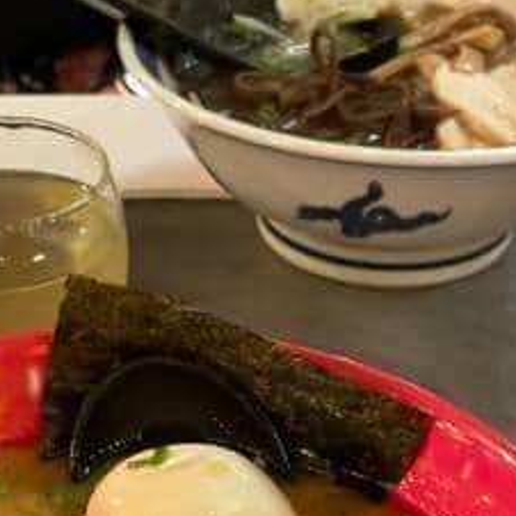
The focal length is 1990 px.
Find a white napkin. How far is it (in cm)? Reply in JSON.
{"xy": [99, 117], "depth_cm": 85.7}
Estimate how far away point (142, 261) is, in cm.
77.2
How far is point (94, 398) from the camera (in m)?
0.61
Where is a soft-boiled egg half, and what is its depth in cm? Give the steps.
Pixel: (188, 512)
Edge pixels: (87, 512), (295, 514)
Apparent size = sqrt((295 - 87)**2 + (514 - 512)**2) = 208 px
Real size ~ 6.1 cm
Depth = focal length * real size / apparent size = 1990 * 6.1 / 208 = 58.4 cm
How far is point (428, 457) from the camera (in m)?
0.59
